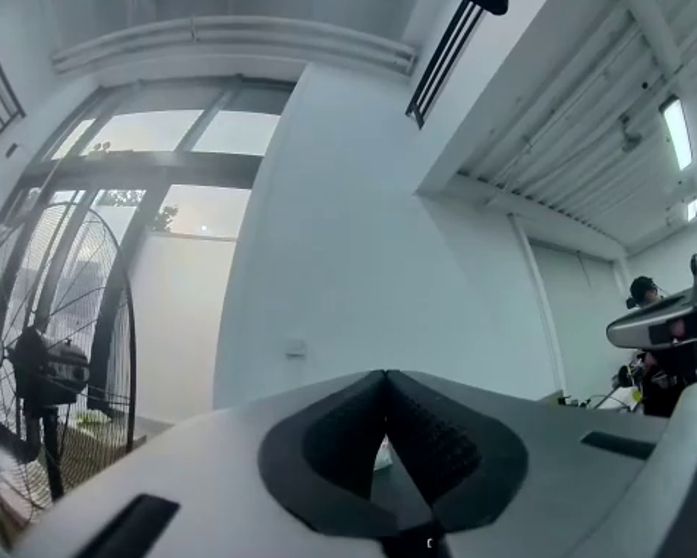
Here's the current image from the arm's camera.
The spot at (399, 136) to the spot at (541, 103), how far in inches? around 52.3 inches
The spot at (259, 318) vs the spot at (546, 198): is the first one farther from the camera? nope
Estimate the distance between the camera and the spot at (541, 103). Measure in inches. around 38.4 inches
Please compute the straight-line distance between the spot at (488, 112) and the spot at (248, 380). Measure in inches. around 78.5 inches
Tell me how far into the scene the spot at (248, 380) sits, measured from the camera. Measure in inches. around 39.8 inches
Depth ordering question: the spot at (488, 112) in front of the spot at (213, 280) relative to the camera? yep
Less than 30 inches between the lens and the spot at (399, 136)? nope
